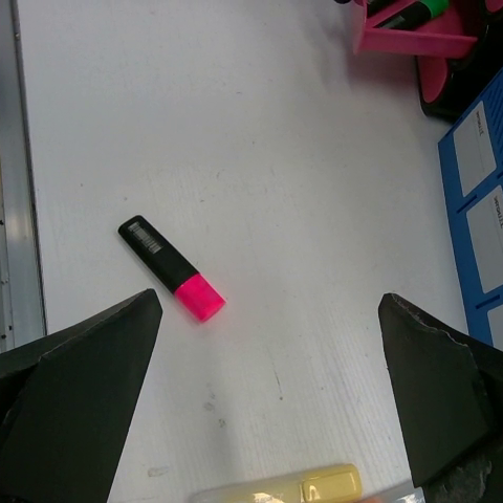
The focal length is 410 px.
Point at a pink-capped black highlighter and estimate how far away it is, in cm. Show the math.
Location: (161, 257)
Edges: (128, 220), (214, 313)
Apparent size = √((214 - 128)² + (313 - 220)²) = 127 px
Physical size ≈ 10.6 cm
Distance from the camera = focal length · physical size / apparent size = 410 · 10.6 / 127 = 34.2 cm
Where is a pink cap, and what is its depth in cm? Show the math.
Location: (196, 293)
Edges: (184, 282), (215, 313)
Apparent size = √((215 - 184)² + (313 - 282)²) = 44 px
Physical size ≈ 3.4 cm
Distance from the camera = focal length · physical size / apparent size = 410 · 3.4 / 44 = 31.7 cm
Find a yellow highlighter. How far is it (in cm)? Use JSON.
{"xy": [335, 484], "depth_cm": 28.8}
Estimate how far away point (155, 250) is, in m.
0.327
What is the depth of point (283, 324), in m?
0.343
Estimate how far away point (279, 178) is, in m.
0.406
